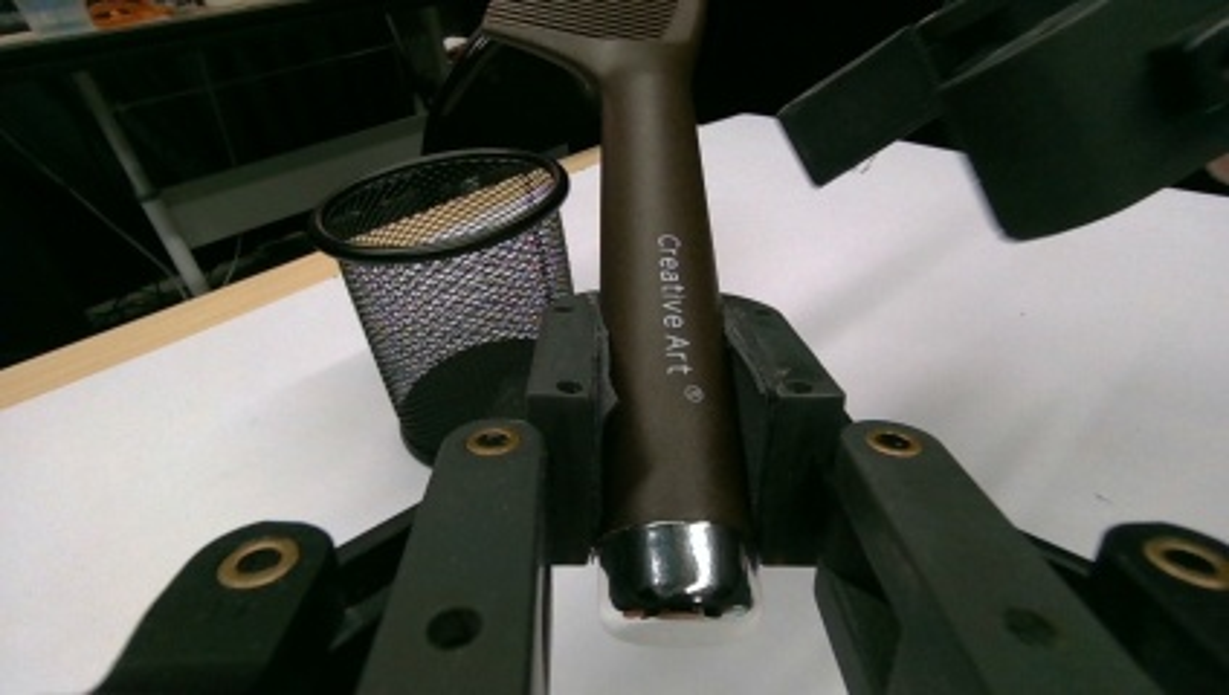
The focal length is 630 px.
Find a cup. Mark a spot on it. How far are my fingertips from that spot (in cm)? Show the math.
Where the fingertips would meet: at (671, 359), depth ~ 11.2 cm
Cup: at (433, 319), depth ~ 20.5 cm
Ahead = object depth - fingertip depth = 20.5 - 11.2 = 9.3 cm
Right of the fingertips ~ -6.9 cm
Down from the fingertips ~ -1.1 cm
Straight-line distance = sqrt(ahead**2 + right**2 + down**2) = sqrt(9.3**2 + (-6.9)**2 + (-1.1)**2) = 11.6 cm
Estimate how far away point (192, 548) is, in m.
0.228
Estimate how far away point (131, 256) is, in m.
1.536
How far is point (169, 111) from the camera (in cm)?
151.4
